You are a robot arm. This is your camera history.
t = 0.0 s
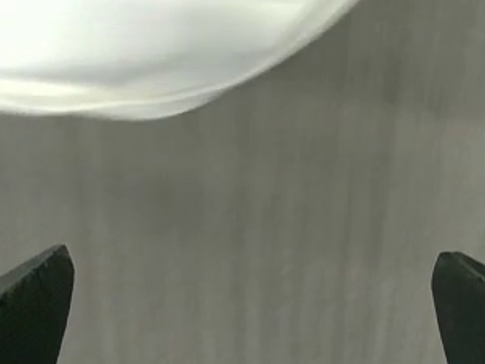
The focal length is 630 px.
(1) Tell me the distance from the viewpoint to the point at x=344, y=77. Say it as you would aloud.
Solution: twenty centimetres
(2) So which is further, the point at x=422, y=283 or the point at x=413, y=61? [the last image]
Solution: the point at x=422, y=283
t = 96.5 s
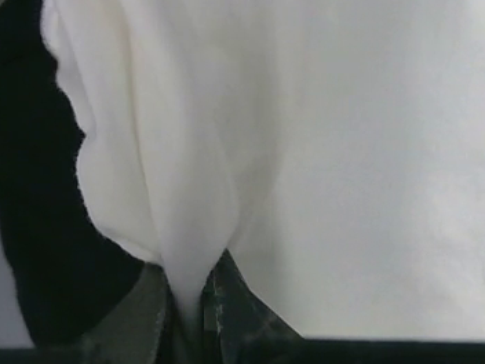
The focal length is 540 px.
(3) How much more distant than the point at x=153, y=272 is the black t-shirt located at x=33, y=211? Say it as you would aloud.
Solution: seventeen centimetres
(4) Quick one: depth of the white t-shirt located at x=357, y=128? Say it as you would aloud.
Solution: twenty-one centimetres
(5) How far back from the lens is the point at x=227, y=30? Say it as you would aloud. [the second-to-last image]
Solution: twenty-one centimetres
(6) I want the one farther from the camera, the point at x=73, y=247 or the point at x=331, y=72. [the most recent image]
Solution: the point at x=73, y=247
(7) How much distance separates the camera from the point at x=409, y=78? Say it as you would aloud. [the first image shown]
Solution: twenty centimetres
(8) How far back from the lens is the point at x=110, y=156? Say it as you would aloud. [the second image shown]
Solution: thirteen centimetres
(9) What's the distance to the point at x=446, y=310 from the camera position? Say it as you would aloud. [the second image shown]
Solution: twenty-two centimetres
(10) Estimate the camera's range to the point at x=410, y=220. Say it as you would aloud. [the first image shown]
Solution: twenty-two centimetres
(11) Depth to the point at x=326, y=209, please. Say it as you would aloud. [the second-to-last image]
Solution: twenty-three centimetres
